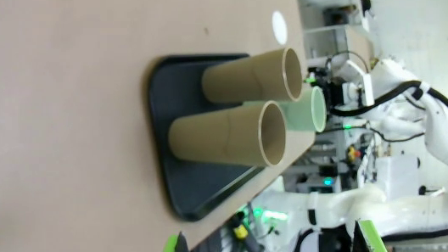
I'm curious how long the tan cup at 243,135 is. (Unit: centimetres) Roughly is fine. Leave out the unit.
17
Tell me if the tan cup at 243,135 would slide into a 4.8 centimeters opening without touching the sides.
No
